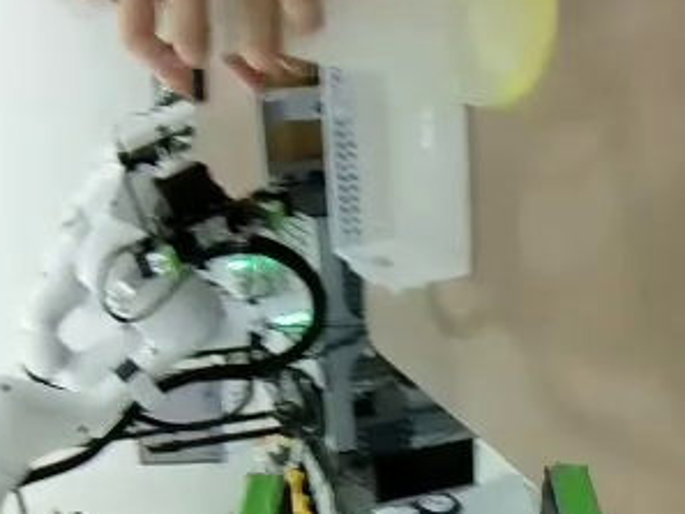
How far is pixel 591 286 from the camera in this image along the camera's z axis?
567 mm

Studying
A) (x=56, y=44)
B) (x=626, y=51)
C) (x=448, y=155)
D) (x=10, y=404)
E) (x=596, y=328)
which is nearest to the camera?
(x=626, y=51)

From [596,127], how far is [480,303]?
24.9 centimetres

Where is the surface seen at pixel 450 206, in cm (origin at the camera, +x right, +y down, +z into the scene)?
(9.6, -4.5, 74.0)

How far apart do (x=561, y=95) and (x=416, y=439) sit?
5.898 feet

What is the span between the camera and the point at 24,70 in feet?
13.364

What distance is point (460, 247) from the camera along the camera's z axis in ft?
2.462

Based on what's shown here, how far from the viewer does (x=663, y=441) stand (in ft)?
1.636

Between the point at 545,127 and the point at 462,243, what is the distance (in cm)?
17.3

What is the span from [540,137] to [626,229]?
0.121 meters

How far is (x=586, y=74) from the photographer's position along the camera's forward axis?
542 mm

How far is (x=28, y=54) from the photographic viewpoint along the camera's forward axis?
13.320 ft

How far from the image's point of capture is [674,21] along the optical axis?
44.5cm

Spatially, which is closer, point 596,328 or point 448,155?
point 596,328

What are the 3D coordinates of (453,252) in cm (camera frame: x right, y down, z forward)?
(9.9, -0.4, 74.9)

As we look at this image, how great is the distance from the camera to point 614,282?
53.9 centimetres

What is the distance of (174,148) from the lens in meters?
0.804

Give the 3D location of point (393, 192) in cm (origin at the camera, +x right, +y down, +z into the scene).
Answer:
(5.5, -7.1, 91.5)

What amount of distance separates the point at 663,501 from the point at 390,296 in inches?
20.49

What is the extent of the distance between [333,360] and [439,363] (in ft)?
3.751

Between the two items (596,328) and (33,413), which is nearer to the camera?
(596,328)

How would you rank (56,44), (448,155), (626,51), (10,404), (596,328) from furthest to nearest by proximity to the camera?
(56,44) → (10,404) → (448,155) → (596,328) → (626,51)
